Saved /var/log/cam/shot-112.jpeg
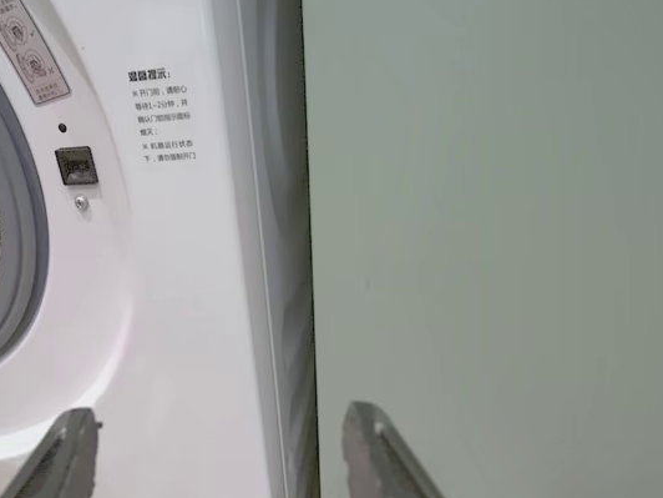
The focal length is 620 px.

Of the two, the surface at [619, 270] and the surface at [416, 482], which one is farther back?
The surface at [619, 270] lies farther out.
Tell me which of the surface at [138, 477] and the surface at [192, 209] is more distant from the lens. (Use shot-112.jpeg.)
The surface at [138, 477], I'd say.
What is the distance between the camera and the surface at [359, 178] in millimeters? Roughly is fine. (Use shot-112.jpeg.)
The surface at [359, 178] sits about 336 millimetres away.
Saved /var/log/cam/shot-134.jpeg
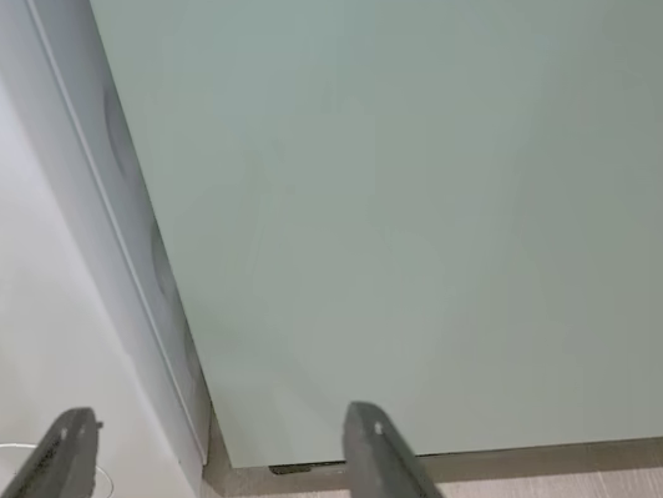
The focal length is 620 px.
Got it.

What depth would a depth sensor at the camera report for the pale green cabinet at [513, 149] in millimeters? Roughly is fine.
Roughly 266 millimetres.
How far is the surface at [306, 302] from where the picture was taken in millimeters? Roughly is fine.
Close to 310 millimetres.
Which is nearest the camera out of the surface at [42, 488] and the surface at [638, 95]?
Going with the surface at [42, 488].
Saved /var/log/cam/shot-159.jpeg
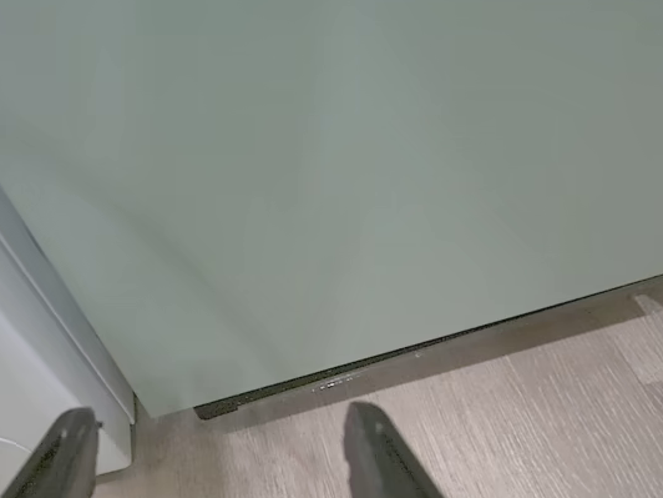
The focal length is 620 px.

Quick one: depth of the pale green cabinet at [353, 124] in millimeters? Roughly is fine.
The camera is 291 millimetres from the pale green cabinet at [353, 124].
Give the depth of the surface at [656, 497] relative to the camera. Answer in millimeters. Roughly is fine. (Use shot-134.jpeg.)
About 490 millimetres from the camera.
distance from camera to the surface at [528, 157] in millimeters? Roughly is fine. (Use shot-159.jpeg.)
Roughly 343 millimetres.
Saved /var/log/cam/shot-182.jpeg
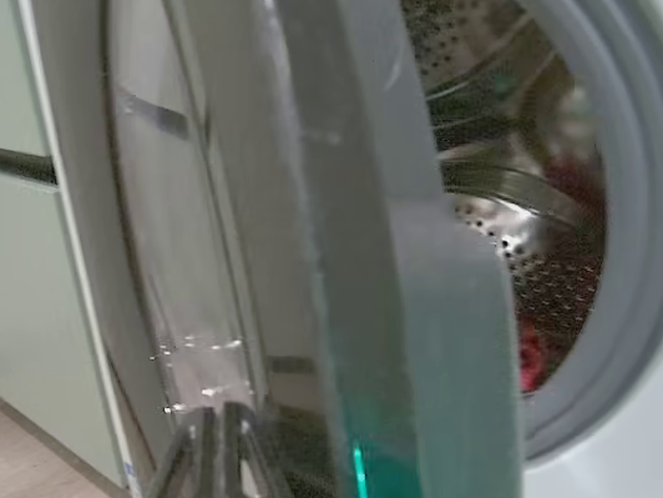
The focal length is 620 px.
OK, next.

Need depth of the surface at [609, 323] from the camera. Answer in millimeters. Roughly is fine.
Estimated at 300 millimetres.
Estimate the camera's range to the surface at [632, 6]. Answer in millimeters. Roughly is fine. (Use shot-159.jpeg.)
Around 298 millimetres.
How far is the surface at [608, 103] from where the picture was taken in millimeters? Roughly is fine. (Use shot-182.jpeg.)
The camera is 270 millimetres from the surface at [608, 103].
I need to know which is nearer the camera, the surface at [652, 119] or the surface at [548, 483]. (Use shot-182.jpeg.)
The surface at [652, 119] is nearer.
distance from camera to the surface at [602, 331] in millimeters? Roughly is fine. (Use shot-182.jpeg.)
Estimated at 304 millimetres.
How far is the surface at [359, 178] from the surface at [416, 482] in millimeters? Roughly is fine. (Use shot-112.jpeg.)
Approximately 260 millimetres.
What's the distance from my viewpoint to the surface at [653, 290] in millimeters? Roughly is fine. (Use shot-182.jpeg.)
Roughly 286 millimetres from the viewpoint.
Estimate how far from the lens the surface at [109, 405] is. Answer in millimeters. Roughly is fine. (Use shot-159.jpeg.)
415 millimetres from the camera.
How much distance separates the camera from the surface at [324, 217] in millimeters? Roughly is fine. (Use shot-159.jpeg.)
The surface at [324, 217] sits about 327 millimetres away.
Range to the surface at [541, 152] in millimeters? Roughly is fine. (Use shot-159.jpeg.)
I'd say 342 millimetres.
